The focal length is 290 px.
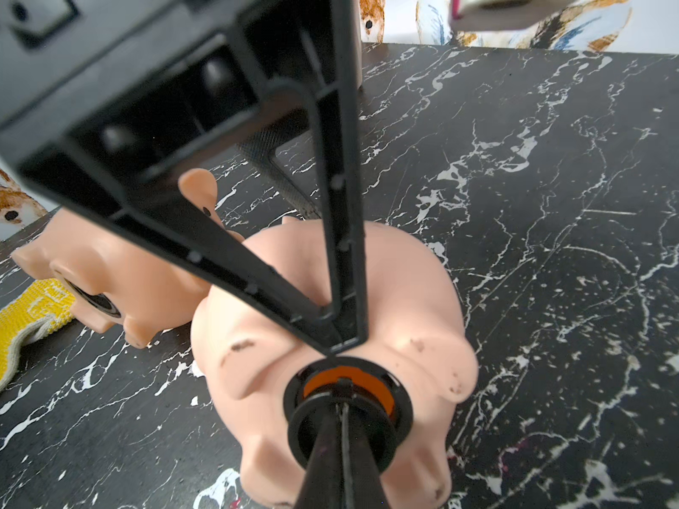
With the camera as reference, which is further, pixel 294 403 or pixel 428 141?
pixel 428 141

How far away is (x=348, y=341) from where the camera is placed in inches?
3.34

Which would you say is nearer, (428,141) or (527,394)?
(527,394)

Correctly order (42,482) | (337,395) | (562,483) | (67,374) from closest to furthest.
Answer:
(337,395), (562,483), (42,482), (67,374)

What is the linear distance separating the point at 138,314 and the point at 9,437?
6.08 inches

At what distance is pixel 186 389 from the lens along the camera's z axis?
0.653 feet

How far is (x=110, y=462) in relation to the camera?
7.17 inches

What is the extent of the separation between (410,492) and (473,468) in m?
0.057

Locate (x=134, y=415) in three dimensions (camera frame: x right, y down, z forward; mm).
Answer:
(-141, 104, 198)

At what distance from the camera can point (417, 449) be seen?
9.6 centimetres

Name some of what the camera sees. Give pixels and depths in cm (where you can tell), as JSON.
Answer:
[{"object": "black plug", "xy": [295, 418], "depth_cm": 8.3}, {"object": "darker bank", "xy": [93, 259], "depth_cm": 16.8}, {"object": "pale pink bank", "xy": [388, 283]}]

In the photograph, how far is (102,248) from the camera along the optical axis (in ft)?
0.558

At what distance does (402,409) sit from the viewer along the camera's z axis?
0.090 m

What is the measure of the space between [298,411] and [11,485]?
25.5 cm

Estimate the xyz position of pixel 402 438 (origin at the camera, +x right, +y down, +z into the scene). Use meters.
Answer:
(0.021, 0.056, 0.092)

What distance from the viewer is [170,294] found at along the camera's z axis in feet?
0.620

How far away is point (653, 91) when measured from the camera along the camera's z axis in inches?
9.95

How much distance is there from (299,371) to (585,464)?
0.448 ft
